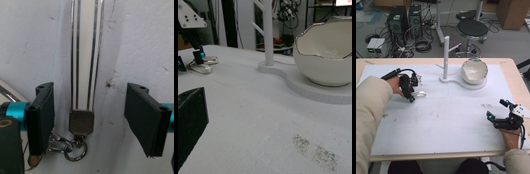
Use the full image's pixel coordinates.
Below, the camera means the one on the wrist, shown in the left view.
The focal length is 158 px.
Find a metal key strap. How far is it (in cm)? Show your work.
Location: (85, 54)
Edges: (71, 73), (97, 74)
Size in the image = √((97 − 71)² + (74 − 73)²) = 26 px
Actual size ≈ 1.7 cm
Depth = focal length × actual size ÷ size in the image = 158 × 1.7 ÷ 26 = 10.3 cm
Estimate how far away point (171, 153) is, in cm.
10.6
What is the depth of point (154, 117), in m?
0.066
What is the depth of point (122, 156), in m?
0.109
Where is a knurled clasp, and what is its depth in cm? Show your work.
Location: (80, 122)
Edges: (69, 122), (94, 122)
Size in the image = 94 − 69 = 25 px
Actual size ≈ 1.6 cm
Depth = focal length × actual size ÷ size in the image = 158 × 1.6 ÷ 25 = 10.1 cm
